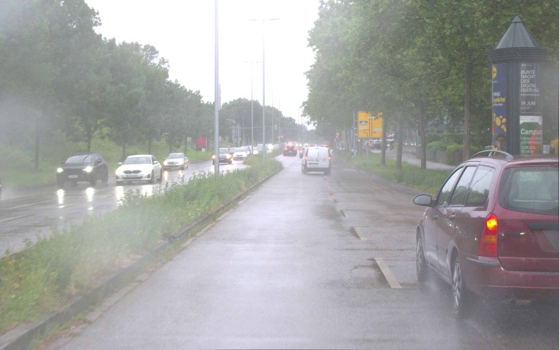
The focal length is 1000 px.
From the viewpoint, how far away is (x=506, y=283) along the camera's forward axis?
7.64m

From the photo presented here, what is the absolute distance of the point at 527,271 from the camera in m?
7.62

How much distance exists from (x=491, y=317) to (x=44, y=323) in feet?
11.5

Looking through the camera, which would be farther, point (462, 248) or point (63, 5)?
point (63, 5)

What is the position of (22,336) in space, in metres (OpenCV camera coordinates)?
(-1.87, 1.19, 7.29)

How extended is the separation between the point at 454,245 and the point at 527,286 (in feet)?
2.27

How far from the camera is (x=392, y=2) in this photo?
35.3 metres

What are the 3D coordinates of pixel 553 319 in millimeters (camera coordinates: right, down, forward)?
(2118, 1129, 7651)

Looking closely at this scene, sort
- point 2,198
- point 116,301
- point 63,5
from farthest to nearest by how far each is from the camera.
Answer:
1. point 63,5
2. point 2,198
3. point 116,301

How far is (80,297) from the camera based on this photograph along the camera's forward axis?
30.1 feet

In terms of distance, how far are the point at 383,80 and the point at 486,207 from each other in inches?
1897

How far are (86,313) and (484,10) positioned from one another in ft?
93.5

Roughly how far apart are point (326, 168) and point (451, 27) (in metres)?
27.7

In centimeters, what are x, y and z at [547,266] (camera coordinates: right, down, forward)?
(207, 72, 764)

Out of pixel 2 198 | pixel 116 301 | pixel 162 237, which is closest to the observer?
pixel 116 301

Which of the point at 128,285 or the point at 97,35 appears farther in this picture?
the point at 97,35

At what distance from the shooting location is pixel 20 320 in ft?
25.2

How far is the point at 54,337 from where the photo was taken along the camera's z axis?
7.68 meters

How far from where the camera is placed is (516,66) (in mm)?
28901

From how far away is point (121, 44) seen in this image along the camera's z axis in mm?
79185

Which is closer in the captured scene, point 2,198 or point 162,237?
point 162,237

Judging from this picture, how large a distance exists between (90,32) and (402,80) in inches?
780

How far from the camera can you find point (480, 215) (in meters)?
8.65
